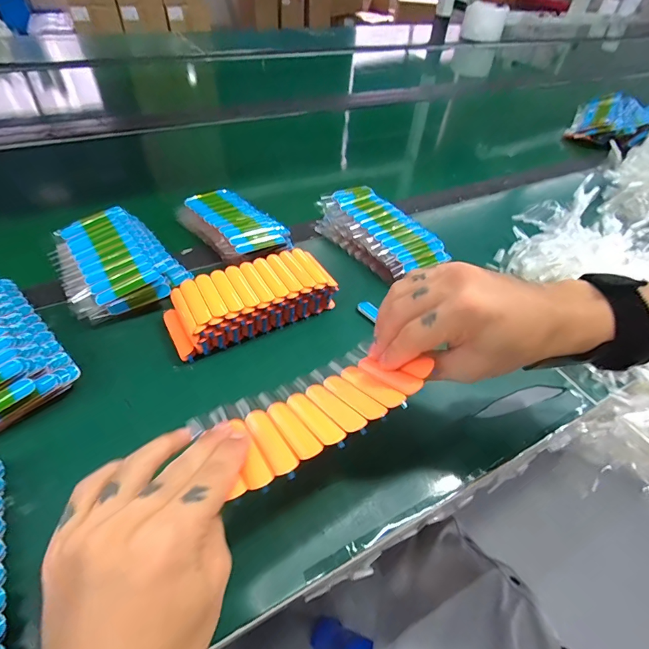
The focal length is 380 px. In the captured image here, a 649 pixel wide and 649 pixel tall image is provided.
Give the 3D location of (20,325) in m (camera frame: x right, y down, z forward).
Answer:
(-0.270, 0.001, 0.337)

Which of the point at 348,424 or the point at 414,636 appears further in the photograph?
the point at 414,636

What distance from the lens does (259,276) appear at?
15.29 inches

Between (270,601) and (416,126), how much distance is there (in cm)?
205.4

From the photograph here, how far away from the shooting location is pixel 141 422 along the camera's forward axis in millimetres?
337

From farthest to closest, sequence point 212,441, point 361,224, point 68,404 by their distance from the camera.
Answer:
1. point 361,224
2. point 68,404
3. point 212,441

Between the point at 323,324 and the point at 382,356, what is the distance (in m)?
0.159

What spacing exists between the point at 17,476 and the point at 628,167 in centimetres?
90.4

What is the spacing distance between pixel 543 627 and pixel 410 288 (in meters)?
0.466

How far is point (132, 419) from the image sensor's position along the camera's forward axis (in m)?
0.335

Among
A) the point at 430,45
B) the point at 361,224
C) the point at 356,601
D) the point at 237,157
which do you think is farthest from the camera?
the point at 237,157

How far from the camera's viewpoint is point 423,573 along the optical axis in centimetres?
53.7

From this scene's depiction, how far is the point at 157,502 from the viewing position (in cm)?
17.0

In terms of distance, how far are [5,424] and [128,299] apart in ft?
0.473

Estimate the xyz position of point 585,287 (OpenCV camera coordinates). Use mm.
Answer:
(171, -24, 249)

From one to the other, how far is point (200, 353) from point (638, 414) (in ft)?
1.342

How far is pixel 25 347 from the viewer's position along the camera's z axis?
319 mm

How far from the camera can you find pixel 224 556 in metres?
0.186

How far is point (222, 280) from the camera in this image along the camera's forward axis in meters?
0.379

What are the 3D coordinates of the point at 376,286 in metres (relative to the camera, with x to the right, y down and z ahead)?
(0.061, -0.044, 0.444)

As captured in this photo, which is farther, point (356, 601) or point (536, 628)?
point (356, 601)

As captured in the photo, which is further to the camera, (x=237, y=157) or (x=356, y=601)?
(x=237, y=157)

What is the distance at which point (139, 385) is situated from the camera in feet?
1.147
